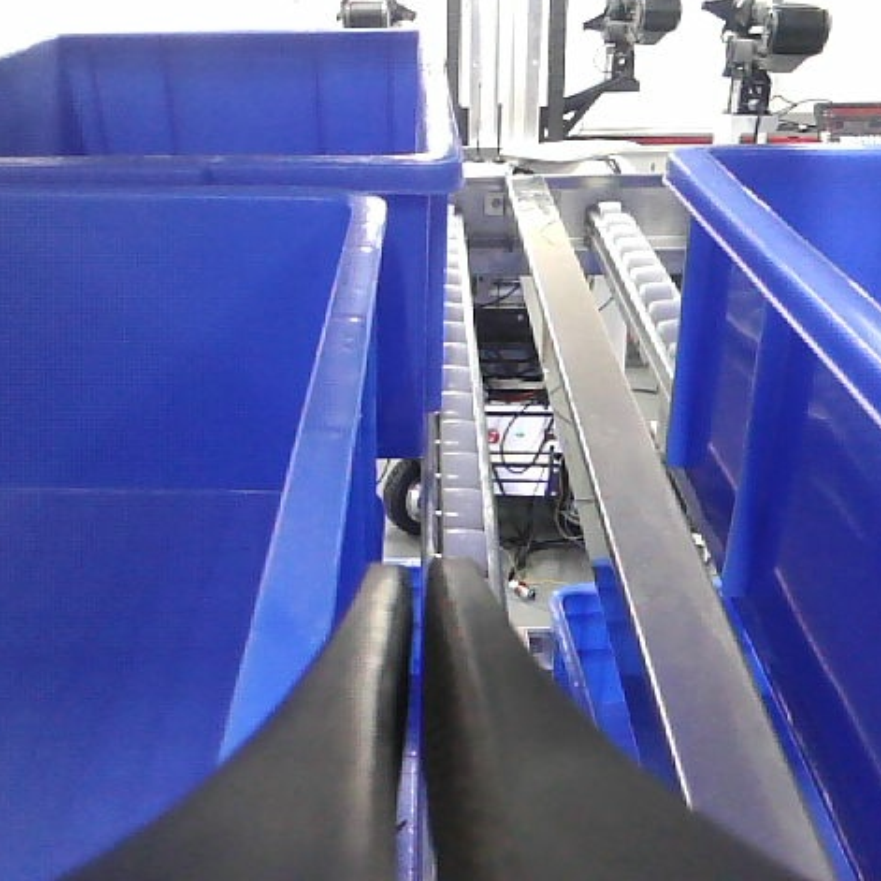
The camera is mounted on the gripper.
axial distance tip to the deep blue bin located at (113, 511) - 0.31 m.
the deep blue bin located at (113, 511) horizontal side vs hand - Left.
